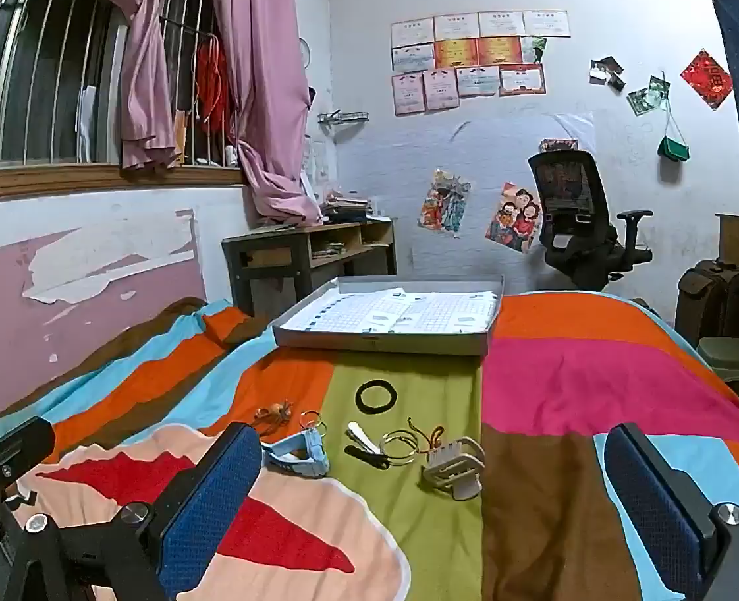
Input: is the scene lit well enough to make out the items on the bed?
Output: Yes, the lighting is good enough to see the items on the bed clearly.
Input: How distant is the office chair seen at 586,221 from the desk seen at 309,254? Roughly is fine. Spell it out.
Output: One hundred twenty-three centimetres.
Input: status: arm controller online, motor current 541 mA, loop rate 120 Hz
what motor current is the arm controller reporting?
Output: The reported motor current is 541 mA.
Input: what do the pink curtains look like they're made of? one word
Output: Fabric
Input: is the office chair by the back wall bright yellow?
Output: No, the office chair is black.
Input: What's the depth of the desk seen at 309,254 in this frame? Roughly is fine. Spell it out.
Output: One hundred fifty centimetres.
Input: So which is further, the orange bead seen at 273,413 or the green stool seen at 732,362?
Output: The green stool.
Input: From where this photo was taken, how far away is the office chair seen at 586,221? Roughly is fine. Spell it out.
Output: One hundred sixty-four centimetres.
